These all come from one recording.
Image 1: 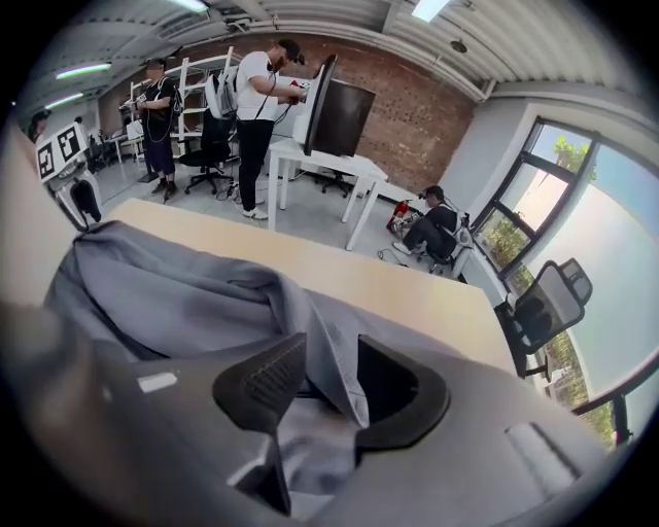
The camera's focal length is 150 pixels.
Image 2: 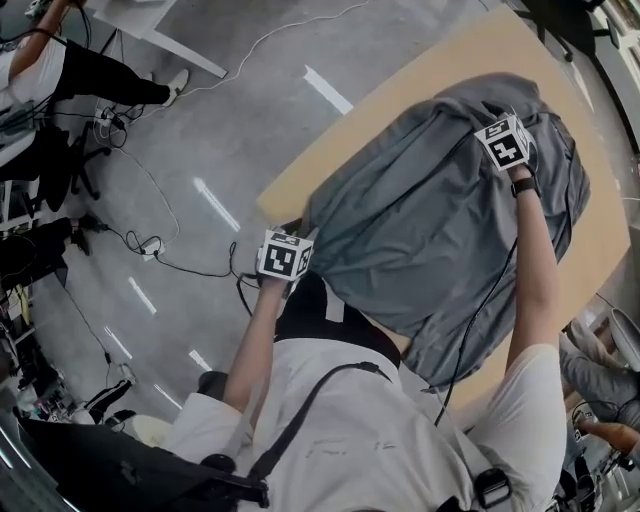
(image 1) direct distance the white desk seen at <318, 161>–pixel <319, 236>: 0.765 m
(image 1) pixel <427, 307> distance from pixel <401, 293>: 0.058 m
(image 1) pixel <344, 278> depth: 0.244 m
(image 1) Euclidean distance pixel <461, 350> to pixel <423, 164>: 3.146 m
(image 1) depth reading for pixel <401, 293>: 0.254 m
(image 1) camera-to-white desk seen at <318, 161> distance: 0.878 m
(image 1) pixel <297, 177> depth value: 2.408 m
